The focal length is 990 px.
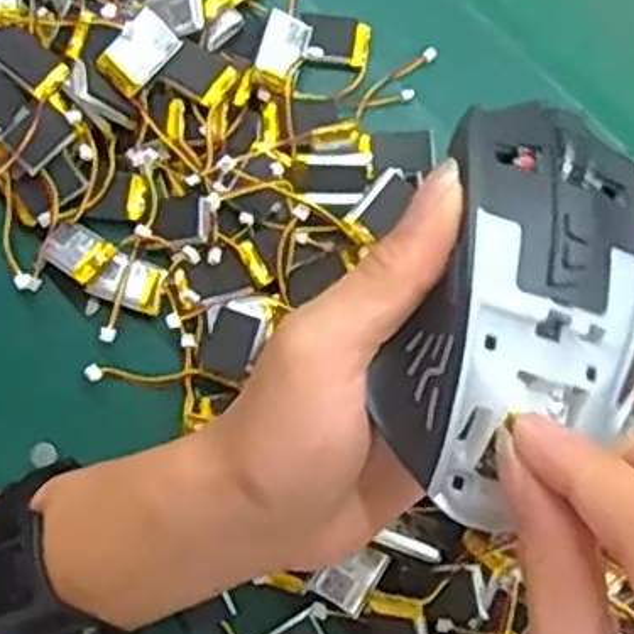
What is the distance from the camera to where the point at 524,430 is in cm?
25.0

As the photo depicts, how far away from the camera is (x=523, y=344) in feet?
0.841

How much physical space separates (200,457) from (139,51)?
0.603ft

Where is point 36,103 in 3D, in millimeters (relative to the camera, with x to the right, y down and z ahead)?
(-114, -86, 391)

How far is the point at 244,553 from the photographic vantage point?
11.96 inches

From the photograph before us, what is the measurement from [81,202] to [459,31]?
0.589 ft

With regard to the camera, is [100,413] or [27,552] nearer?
[27,552]

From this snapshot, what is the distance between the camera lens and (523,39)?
436 millimetres

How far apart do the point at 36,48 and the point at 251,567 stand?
0.736ft

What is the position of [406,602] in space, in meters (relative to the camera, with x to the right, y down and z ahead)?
(0.032, 0.103, 0.366)

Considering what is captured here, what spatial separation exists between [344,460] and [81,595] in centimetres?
10.6

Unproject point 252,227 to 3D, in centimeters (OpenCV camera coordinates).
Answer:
(-2.6, -3.7, 40.5)

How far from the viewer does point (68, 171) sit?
400 mm

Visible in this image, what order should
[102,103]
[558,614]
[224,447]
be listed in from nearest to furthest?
[558,614]
[224,447]
[102,103]

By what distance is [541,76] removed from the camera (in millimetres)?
432

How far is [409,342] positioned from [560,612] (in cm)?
7.6

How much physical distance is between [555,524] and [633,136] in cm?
24.3

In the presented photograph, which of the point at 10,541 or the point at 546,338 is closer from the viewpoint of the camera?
the point at 546,338

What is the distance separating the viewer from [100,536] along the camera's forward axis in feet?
1.005

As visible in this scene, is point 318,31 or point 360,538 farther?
point 318,31

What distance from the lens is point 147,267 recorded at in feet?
1.318

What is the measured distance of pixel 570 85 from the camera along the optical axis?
1.429ft

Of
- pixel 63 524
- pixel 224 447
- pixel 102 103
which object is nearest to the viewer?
pixel 224 447
